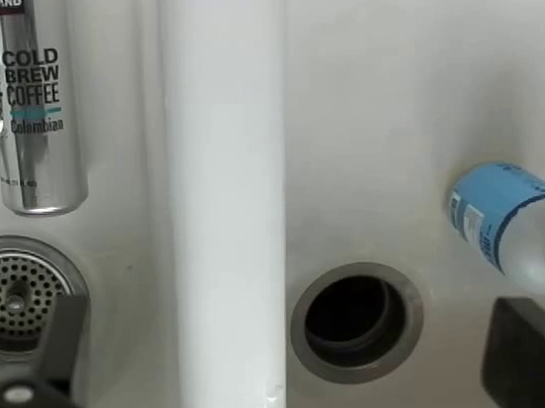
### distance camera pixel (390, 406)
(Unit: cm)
Depth: 67.8 cm.

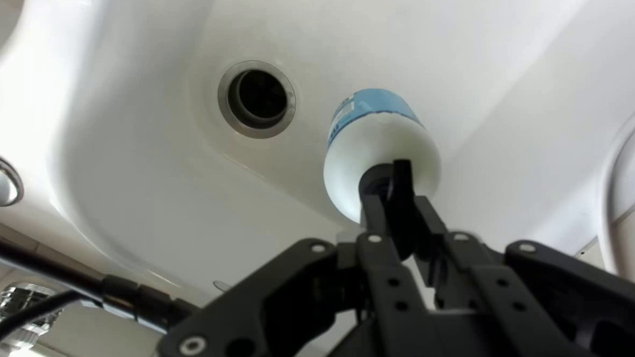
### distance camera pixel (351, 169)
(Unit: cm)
Depth: 19.2 cm.

